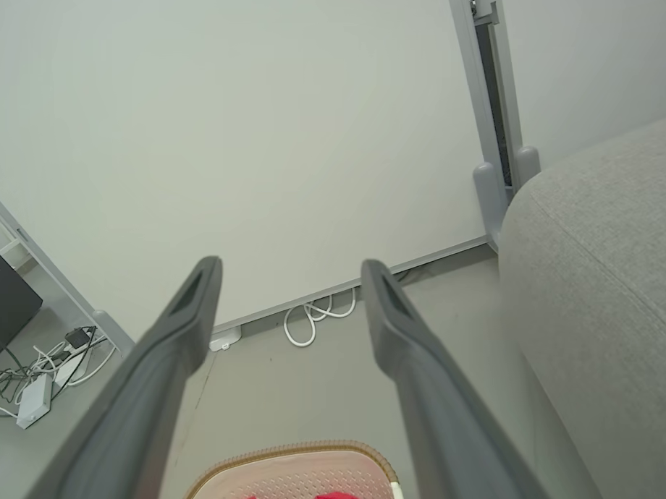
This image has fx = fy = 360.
Measure the basket near (290, 473) to the spot at (11, 293), straight line. Answer in mm. Just the number.
2177
How far does the camera sit from the basket near (290, 473), in mm? Just the number.
480
For this photo, is the spot at (633, 345) or the spot at (383, 106) closer to the camera?
spot at (633, 345)
the spot at (652, 127) further than 300 millimeters from cam
Return a boolean.
true
What distance is the spot at (460, 233) from the camera at, in mm? Just the number.
804
Out of the spot at (11, 293) and the spot at (540, 68), which one is the farther away?
spot at (11, 293)
Range to the spot at (279, 450), in mm? Just the number.
464
